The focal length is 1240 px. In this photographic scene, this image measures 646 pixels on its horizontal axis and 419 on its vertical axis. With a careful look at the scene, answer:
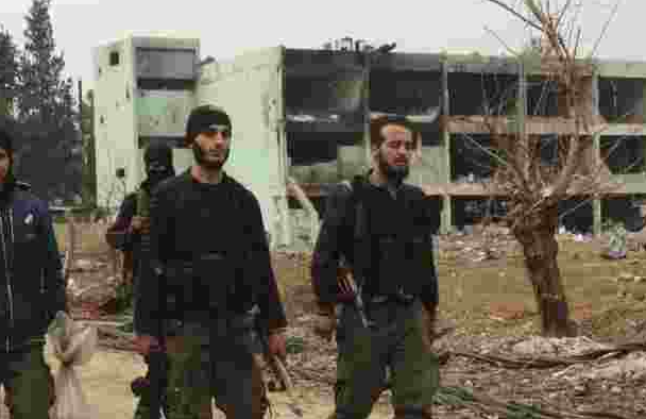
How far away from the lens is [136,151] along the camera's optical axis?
52.0 meters

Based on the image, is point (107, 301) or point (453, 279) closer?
point (107, 301)

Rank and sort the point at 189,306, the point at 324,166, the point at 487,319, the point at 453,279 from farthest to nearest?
the point at 324,166
the point at 453,279
the point at 487,319
the point at 189,306

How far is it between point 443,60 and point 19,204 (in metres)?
45.5

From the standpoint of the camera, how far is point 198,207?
18.7ft

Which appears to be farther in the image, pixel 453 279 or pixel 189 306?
pixel 453 279

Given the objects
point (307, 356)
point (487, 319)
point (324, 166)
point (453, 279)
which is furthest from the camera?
point (324, 166)

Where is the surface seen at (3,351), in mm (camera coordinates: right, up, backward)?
(-1471, -653, -5679)

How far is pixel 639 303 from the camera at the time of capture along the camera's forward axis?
1630cm

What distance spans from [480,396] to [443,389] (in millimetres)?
601

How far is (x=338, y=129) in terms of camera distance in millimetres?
48910

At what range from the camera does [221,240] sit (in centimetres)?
571

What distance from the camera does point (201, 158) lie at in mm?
5690

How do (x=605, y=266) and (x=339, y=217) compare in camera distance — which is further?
(x=605, y=266)

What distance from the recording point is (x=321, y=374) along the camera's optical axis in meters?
12.1

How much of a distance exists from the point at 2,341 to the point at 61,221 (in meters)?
55.0

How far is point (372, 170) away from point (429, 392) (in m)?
1.19

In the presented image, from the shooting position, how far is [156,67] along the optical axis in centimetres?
5329

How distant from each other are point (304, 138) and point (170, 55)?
25.8ft

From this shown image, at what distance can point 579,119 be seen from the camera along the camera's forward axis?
40.9 ft

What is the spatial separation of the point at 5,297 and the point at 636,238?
1306 inches

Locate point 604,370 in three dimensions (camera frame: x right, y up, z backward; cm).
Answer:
(247, -141, -1097)

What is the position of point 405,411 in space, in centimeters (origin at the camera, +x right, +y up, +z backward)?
(42, -102, -627)
